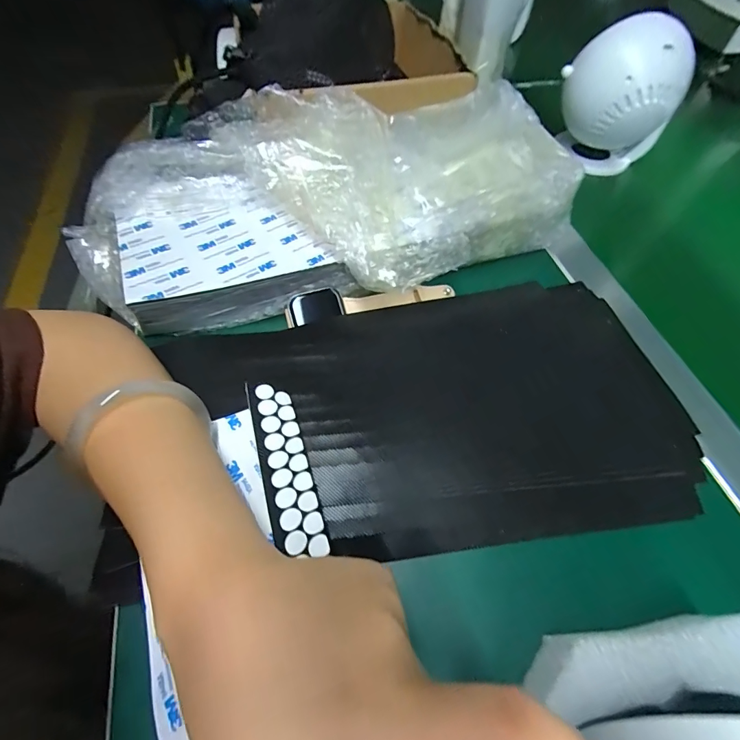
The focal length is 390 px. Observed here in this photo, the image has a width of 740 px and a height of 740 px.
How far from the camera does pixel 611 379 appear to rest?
27.9 cm

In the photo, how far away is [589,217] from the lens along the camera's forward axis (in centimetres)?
81.3

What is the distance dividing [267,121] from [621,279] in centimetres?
80.0

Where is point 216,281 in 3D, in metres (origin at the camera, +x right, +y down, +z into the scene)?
(-0.104, -0.060, 0.266)

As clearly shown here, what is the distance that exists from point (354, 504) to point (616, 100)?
441 millimetres

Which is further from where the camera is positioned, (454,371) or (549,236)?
(549,236)

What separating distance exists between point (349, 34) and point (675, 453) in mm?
420

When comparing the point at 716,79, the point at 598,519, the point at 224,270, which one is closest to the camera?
the point at 598,519

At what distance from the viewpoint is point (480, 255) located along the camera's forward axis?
0.320 m

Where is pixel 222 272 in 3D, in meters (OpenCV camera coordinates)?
(-0.102, -0.067, 0.271)

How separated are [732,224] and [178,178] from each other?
87.0cm

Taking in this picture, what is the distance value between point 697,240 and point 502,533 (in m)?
0.804

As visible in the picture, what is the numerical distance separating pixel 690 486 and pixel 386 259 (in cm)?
23.5

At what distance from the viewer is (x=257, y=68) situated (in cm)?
32.2

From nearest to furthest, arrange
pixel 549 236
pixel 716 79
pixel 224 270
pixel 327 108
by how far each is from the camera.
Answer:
1. pixel 224 270
2. pixel 327 108
3. pixel 549 236
4. pixel 716 79

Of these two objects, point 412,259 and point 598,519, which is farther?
point 412,259

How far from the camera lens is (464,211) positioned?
10.93 inches

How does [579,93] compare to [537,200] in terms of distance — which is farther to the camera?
[579,93]

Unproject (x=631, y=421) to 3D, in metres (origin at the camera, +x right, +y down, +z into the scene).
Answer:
(0.173, 0.034, 0.260)

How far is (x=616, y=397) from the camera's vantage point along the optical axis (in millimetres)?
270

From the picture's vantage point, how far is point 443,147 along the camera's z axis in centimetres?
32.4

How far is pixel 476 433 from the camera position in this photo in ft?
0.845

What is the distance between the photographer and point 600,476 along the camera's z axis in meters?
0.235
